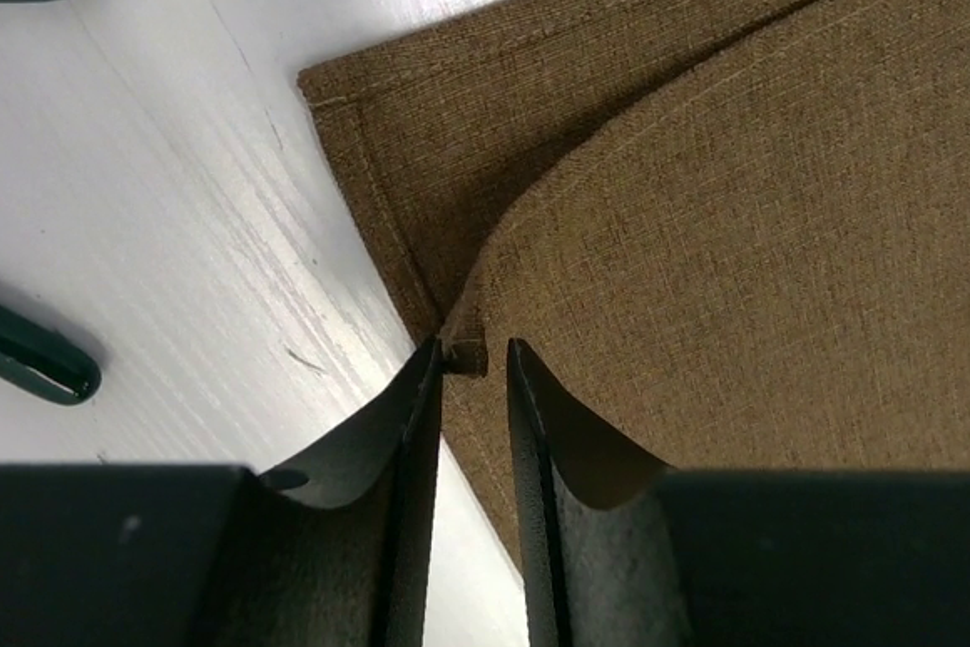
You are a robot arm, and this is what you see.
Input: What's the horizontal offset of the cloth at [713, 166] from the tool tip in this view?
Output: Right by 2.4 inches.
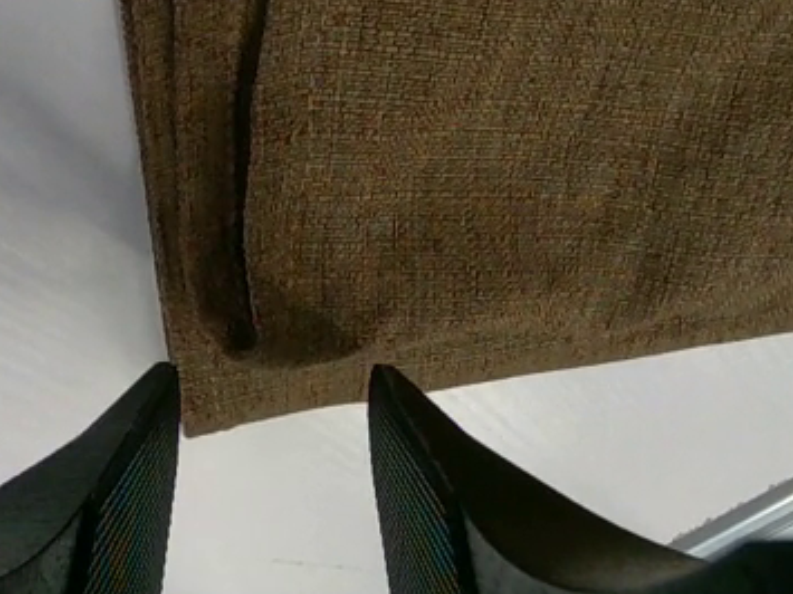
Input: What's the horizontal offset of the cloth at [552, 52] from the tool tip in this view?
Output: Right by 1.8 inches.
